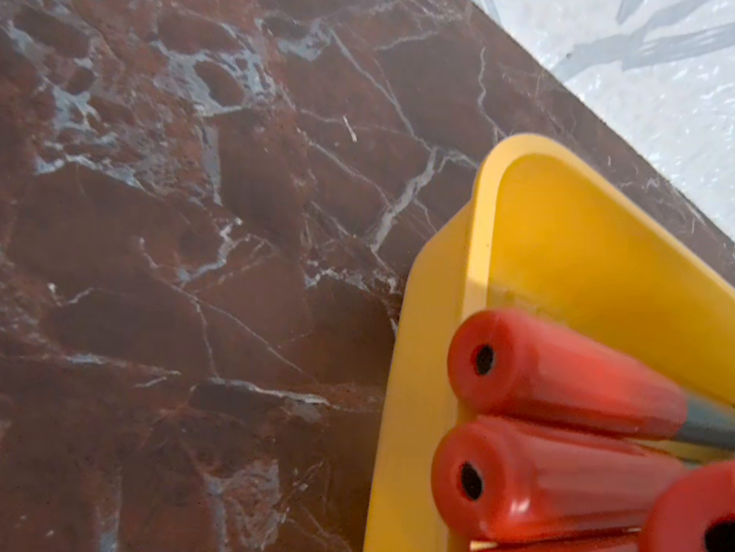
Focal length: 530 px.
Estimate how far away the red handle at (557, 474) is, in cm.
11.4
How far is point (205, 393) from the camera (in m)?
0.17
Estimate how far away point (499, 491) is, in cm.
10.8
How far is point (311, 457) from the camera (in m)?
0.19
